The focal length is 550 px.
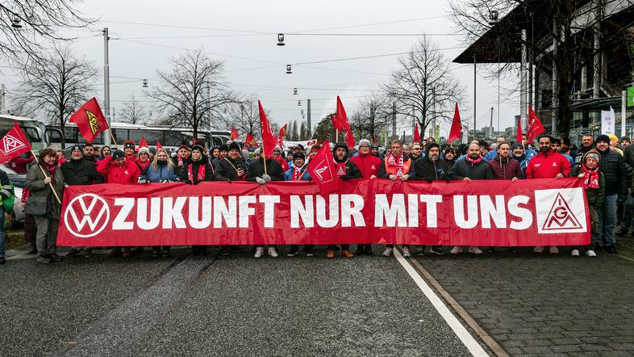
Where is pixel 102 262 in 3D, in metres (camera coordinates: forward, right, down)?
(8.50, -3.33, 1.31)

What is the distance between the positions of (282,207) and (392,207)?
70.7 inches

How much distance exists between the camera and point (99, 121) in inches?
429

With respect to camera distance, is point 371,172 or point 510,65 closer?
point 371,172

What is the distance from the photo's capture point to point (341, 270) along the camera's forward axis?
25.6 ft

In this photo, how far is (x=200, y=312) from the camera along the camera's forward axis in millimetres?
5645

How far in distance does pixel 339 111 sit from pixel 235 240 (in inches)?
185

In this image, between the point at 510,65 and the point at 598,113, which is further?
the point at 598,113

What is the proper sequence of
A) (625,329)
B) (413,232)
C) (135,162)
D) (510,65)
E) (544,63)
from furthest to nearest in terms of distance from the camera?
(544,63)
(510,65)
(135,162)
(413,232)
(625,329)

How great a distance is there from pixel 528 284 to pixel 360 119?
58.3 m

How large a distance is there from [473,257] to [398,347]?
452cm

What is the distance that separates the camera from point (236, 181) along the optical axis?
9234 mm

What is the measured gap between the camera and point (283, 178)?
9867 millimetres

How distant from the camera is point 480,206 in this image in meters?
8.83

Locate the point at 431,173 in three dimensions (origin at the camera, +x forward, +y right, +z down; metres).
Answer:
(9.14, 1.92, -0.09)

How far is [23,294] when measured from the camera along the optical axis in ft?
21.4

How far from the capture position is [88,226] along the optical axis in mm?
8836

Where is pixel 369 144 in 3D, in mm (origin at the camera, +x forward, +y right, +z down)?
(9555, 909, -585)

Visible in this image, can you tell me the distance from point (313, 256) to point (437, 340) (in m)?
4.34

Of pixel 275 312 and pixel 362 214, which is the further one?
pixel 362 214

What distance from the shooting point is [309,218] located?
29.3 feet

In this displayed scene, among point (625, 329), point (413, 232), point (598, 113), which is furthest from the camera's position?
point (598, 113)

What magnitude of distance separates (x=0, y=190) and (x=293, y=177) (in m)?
4.99
